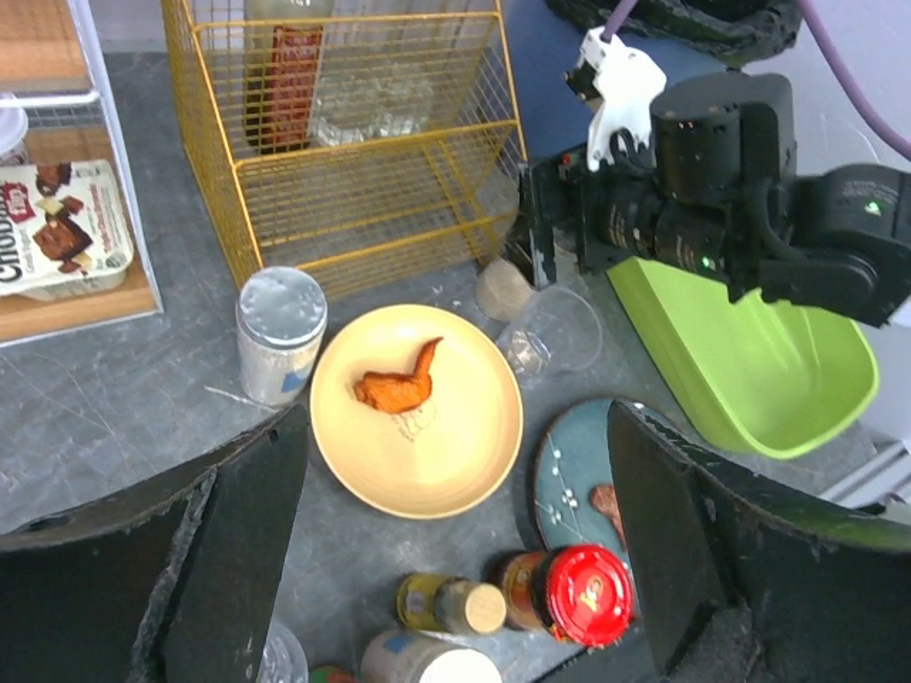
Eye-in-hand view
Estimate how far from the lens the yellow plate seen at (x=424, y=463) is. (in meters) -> About 0.511 m.
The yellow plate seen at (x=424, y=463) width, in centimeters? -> The yellow plate seen at (x=424, y=463): about 19.8 cm.
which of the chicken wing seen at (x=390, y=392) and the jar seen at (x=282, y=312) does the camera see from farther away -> The chicken wing, by depth.
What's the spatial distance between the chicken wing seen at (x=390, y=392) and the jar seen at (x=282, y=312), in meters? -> It comes to 0.160 m.
